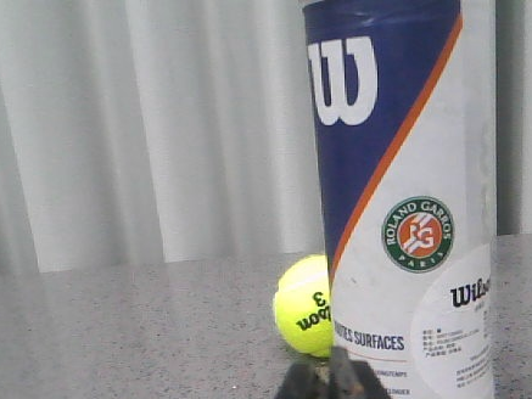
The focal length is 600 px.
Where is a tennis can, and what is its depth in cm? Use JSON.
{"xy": [402, 69], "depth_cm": 21.4}
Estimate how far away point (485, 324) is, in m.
0.258
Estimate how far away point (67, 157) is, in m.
0.657
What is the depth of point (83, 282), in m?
0.641
